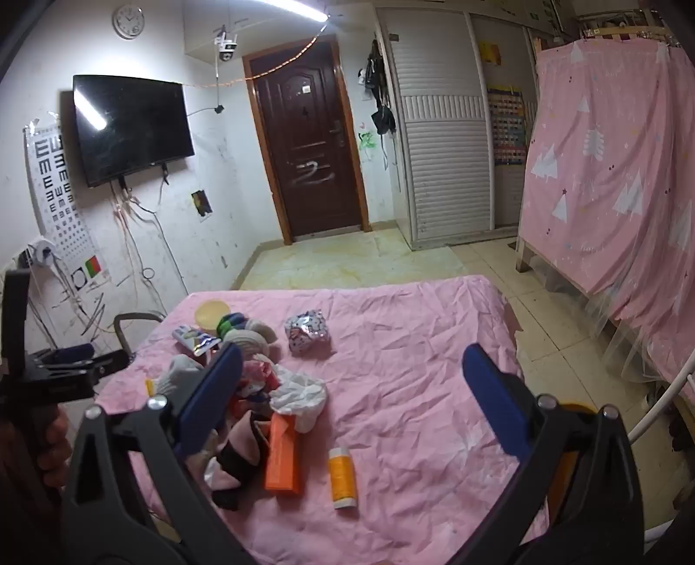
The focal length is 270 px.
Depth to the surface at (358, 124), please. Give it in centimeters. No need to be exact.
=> Along the camera's viewing axis, the surface at (358, 124) is 220 cm out.
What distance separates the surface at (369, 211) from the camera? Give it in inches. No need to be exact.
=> The surface at (369, 211) is at a depth of 105 in.
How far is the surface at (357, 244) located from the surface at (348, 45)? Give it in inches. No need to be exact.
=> The direct distance between the surface at (357, 244) and the surface at (348, 45) works out to 76 in.
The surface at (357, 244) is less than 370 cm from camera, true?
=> Yes
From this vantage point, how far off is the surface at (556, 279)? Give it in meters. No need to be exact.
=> In this image, the depth of the surface at (556, 279) is roughly 1.31 m.
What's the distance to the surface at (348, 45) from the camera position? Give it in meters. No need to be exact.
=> In this image, the depth of the surface at (348, 45) is roughly 1.78 m.
